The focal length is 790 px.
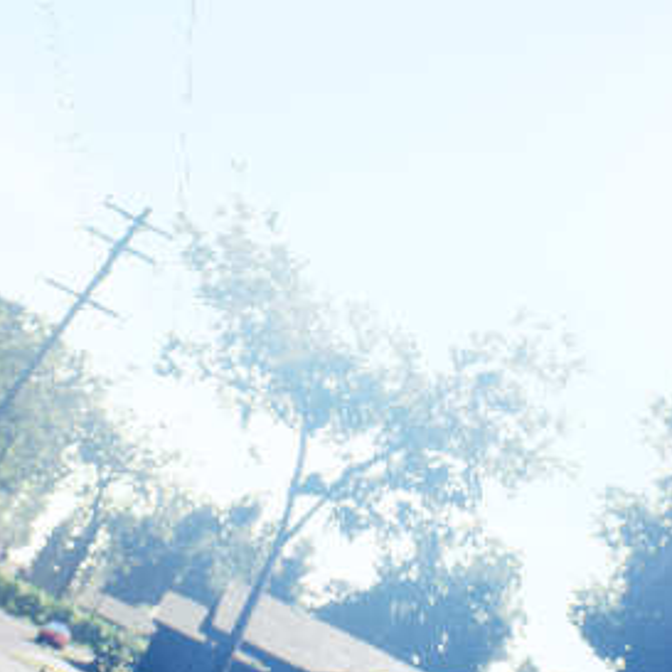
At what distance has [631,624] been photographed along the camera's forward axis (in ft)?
138

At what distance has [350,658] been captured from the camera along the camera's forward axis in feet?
116

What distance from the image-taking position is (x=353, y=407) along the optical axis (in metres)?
32.1

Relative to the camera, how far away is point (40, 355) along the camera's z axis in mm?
19873

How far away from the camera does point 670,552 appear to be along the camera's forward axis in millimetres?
13120

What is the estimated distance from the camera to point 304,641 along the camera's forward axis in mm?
34864

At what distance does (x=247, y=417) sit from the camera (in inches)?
1167
